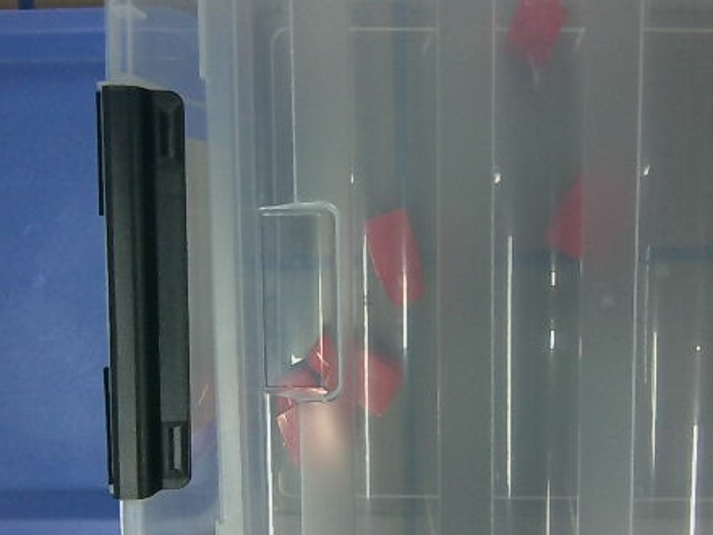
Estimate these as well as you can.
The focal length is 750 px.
the surface at column 60, row 62 camera depth (mm): 484
the surface at column 185, row 415 depth estimate (mm): 333
the surface at column 148, row 86 z distance from camera (mm): 325
depth of the surface at column 76, row 177 (mm): 491
the surface at column 115, row 164 range from camera (mm): 318
